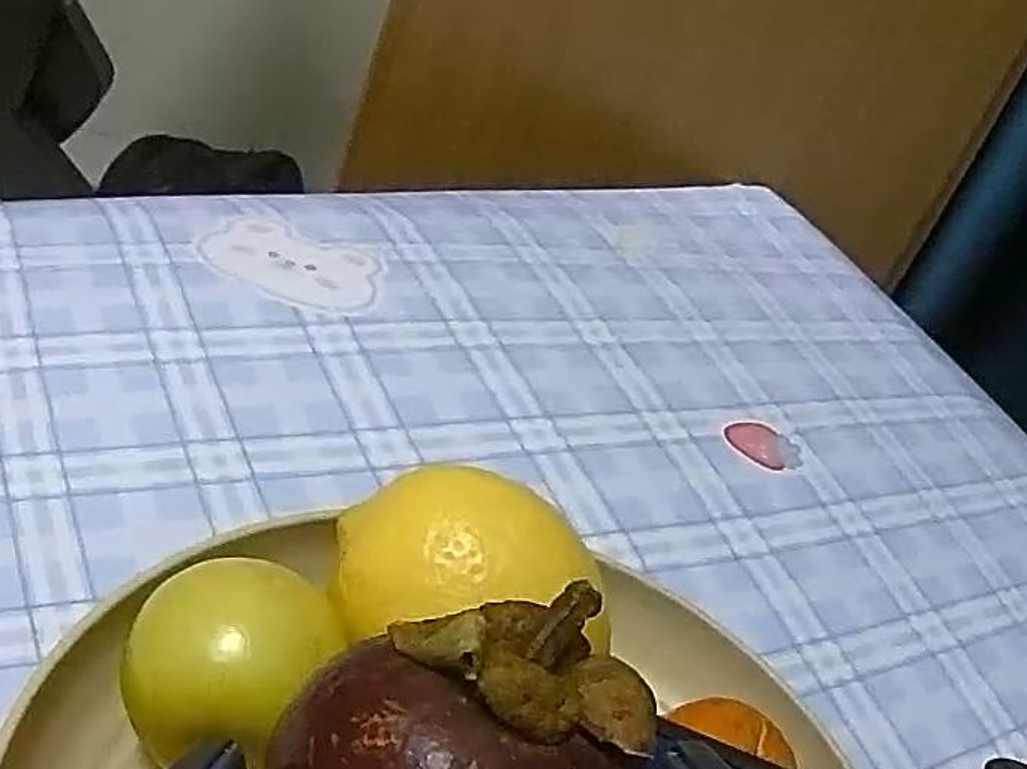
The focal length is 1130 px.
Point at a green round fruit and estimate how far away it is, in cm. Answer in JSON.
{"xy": [224, 645], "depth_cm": 17.1}
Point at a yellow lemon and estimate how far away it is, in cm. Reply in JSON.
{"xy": [432, 543], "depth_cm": 18.1}
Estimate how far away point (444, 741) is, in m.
0.131
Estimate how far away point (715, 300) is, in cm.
40.5
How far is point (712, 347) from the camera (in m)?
0.377
